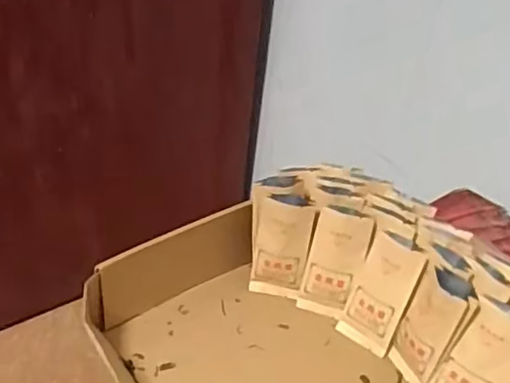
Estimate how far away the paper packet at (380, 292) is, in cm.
54.4
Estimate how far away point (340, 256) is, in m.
0.562
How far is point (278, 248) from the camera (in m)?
0.566
